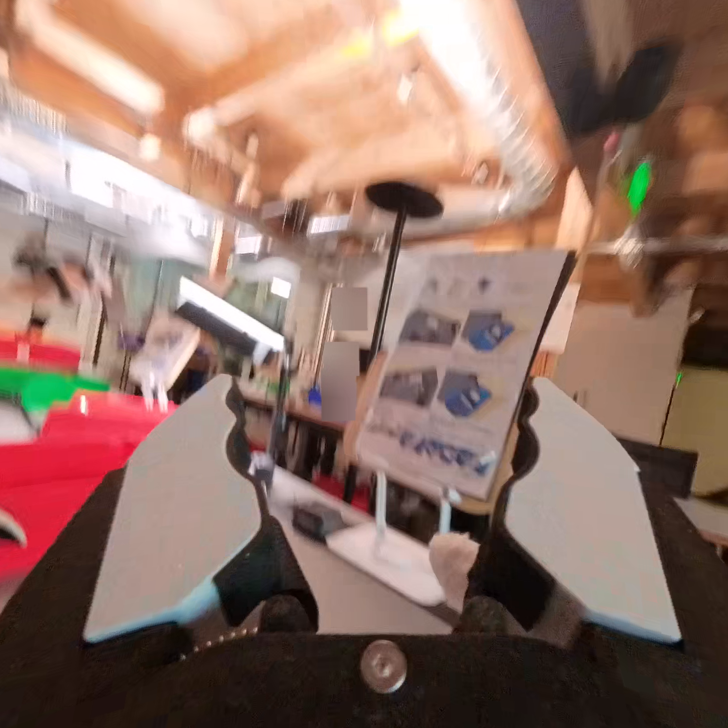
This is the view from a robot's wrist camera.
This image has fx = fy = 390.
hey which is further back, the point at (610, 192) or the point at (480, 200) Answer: the point at (480, 200)
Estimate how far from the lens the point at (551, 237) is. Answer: 4.79 meters
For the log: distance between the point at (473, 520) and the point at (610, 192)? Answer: 2.76 meters
